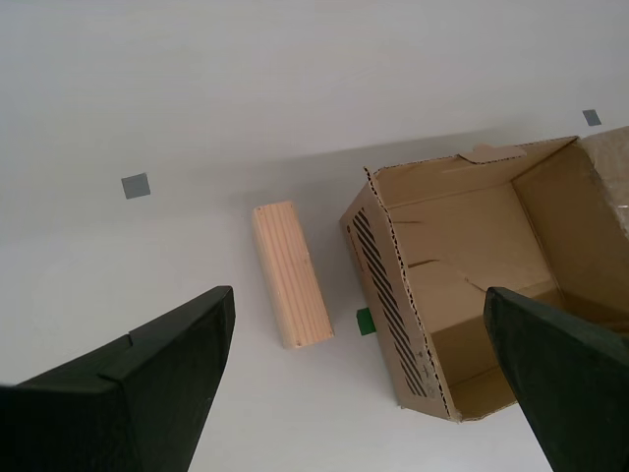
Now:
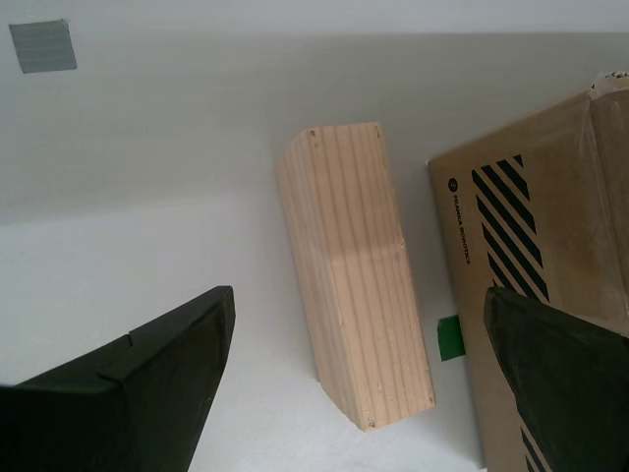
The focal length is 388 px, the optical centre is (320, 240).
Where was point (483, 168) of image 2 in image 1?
[355, 217]
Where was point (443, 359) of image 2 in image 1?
[362, 334]
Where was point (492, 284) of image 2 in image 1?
[373, 279]
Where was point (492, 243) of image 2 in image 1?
[367, 256]
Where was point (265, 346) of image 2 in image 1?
[251, 328]
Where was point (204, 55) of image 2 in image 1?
[211, 179]
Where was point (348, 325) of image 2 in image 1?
[282, 295]
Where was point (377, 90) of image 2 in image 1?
[306, 185]
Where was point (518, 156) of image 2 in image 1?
[362, 207]
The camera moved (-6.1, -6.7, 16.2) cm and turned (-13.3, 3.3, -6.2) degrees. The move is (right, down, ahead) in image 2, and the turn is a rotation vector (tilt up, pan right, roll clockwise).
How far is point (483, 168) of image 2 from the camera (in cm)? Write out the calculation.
In image 1: (355, 217)
Lens distortion: small
With the camera's turn undone = (355, 217) rotated by (13.3, -3.3, 6.2) degrees = (341, 127)
Shift in x = 341 - 483 = -142 px
Pixels from centre = 341 - 320 = 21 px
Depth = (focal length * move right - pixels from centre * move ahead) / shift = (388 * (-6.1) - 21 * 16.2) / (-142) = (-2366.8 - 340.2) / (-142) = -2707 / (-142) = 19.1 cm
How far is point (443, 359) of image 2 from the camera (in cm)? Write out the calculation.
In image 1: (362, 334)
Lens distortion: small
With the camera's turn undone = (362, 334) rotated by (13.3, -3.3, 6.2) degrees = (333, 245)
Shift in y = 245 - 359 = -114 px
Pixels from centre = 245 - 240 = 5 px
Depth = (focal length * move down - pixels from centre * move ahead) / shift = (388 * (-6.7) - 5 * 16.2) / (-114) = (-2599.6 - 81) / (-114) = -2680.6 / (-114) = 23.5 cm
